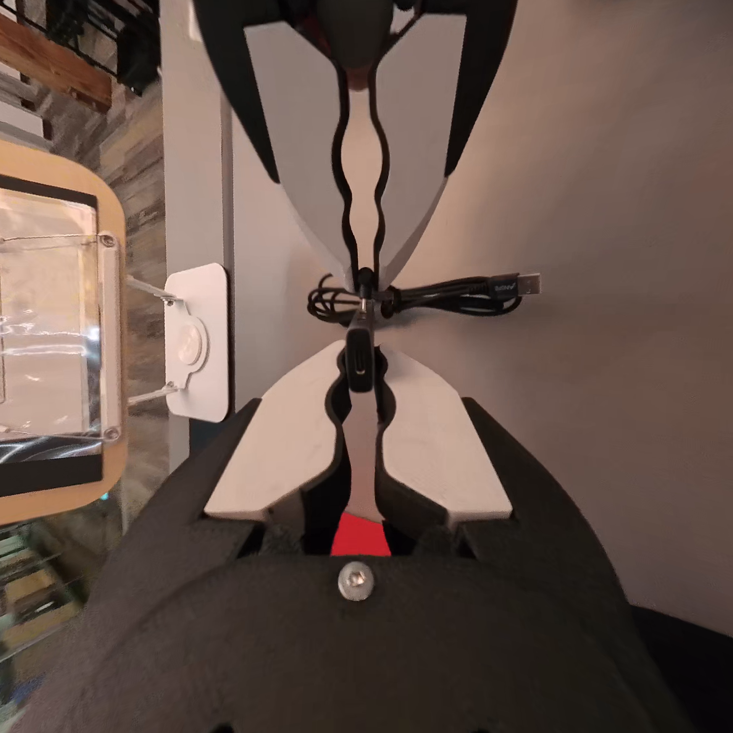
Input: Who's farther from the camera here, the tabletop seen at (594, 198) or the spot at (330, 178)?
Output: It would be the tabletop seen at (594, 198).
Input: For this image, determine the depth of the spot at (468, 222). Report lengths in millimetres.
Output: Approximately 256 millimetres.
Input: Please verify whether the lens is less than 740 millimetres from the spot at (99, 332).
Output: yes
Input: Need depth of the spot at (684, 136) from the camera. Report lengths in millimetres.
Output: Somewhere near 187 millimetres.
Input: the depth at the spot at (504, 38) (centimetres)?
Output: 9.2 centimetres.
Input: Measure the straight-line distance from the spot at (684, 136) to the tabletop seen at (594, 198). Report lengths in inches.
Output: Somewhere around 2.0 inches.
